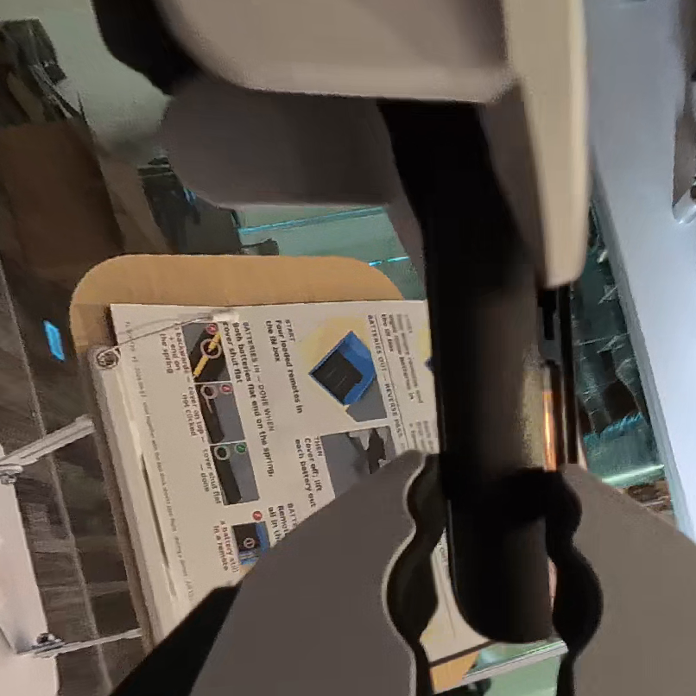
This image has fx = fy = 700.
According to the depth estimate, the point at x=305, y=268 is 0.57 metres from the camera.
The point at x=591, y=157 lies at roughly 3.18 metres from the camera.
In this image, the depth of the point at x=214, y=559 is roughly 0.47 metres.
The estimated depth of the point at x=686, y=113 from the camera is 3.24 metres.
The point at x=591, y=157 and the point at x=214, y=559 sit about 3.12 metres from each other.
